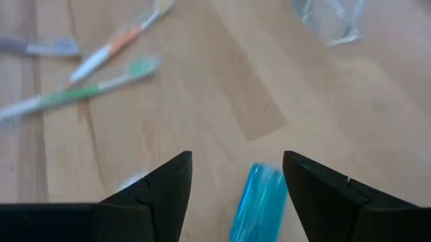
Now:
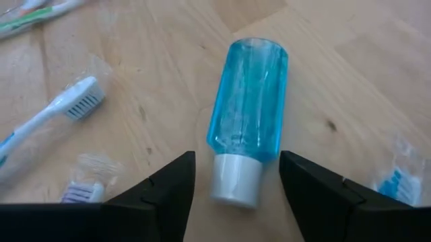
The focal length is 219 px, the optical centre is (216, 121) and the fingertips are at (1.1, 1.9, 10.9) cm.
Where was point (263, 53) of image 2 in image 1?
[266, 177]
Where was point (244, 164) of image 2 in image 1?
out of view
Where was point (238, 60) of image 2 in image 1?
[251, 182]
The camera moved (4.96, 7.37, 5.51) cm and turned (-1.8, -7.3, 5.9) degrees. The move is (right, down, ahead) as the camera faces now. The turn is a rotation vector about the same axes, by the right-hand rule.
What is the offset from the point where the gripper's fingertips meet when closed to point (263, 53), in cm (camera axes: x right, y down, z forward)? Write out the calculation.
Match in image 1: (266, 177)
Lens distortion: small
Corrected for the turn = (266, 177) rotated by (1.8, 7.3, -5.9) degrees = (301, 165)
Disparity in y = 165 - 53 = 112 px
Pixels from centre = 165 - 121 = 44 px
Depth = (focal length · move down - pixels from centre · move ahead) / disparity = (219 · 7.37 - 44 · 5.51) / 112 = (1614.03 - 242.44) / 112 = 1371.59 / 112 = 12.2 cm
Right of the camera = (x - centre x) · depth / focal length = (263 - 216) · 12.2 / 219 = 2.6 cm
Down from the camera = (y - centre y) · depth / focal length = (53 - 121) · 12.2 / 219 = -3.8 cm
From the fingertips = (right, down, depth) - fingertips = (2.6, -3.8, 12.2) - (1.1, 1.9, 10.9) = (1.5, -5.7, 1.3) cm
Would closing now pinch that exact spot? no
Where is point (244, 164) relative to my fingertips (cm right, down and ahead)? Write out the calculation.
Match in image 1: out of view, so can't triangulate
Estimated depth ≈ 10.0 cm
Right of the camera = (x - centre x) · depth / focal length = (244 - 216) · 10.0 / 219 = 1.3 cm
Down from the camera = (y - centre y) · depth / focal length = (164 - 121) · 10.0 / 219 = 2.0 cm
From the fingertips = (right, down, depth) - fingertips = (1.3, 2.0, 10.0) - (1.1, 1.9, 10.9) = (0.2, 0.1, -0.9) cm
Would closing now pinch that exact spot? yes
